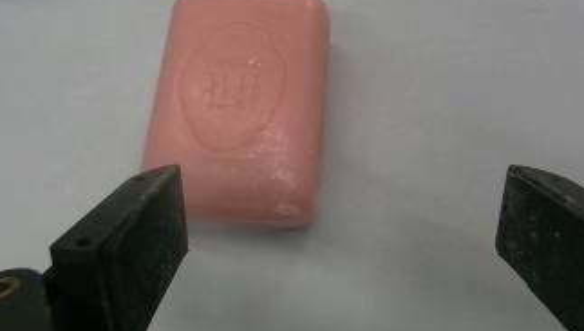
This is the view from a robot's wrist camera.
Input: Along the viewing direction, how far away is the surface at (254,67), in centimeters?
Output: About 11.8 cm
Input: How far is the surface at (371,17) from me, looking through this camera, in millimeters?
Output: About 149 mm
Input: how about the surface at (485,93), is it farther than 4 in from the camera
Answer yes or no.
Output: Yes
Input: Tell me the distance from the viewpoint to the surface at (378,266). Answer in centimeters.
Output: About 12.4 cm
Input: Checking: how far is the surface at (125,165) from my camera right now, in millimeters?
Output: About 146 mm
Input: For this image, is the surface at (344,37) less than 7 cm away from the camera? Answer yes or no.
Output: No
